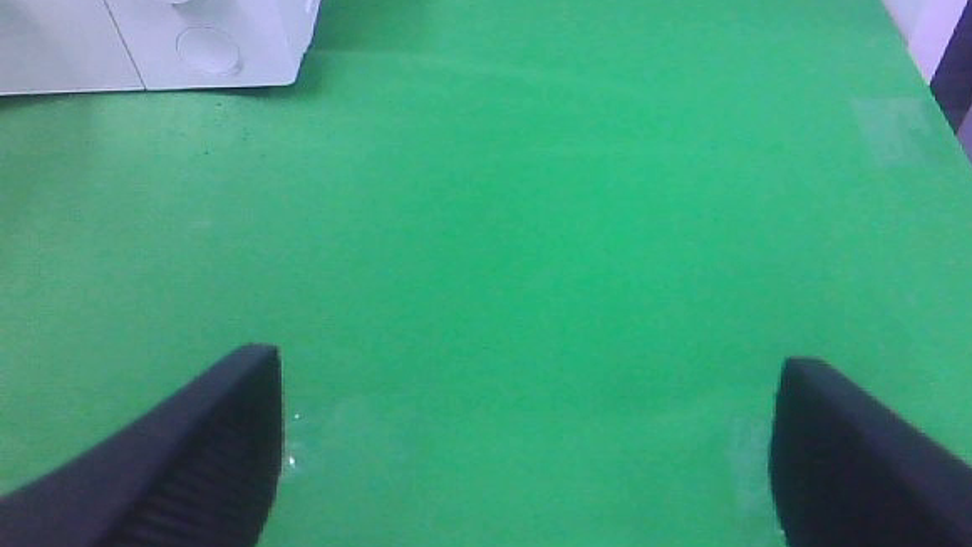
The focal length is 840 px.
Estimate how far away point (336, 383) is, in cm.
40.0
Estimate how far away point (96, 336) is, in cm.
41.9
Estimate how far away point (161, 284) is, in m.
0.438
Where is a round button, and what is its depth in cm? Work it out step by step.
Position in the image: (206, 49)
Edge pixels: (178, 51), (238, 51)
Span in the image = 238 - 178 = 60 px
True span ~ 3.4 cm
Depth = focal length * true span / span in the image = 840 * 3.4 / 60 = 47.6 cm
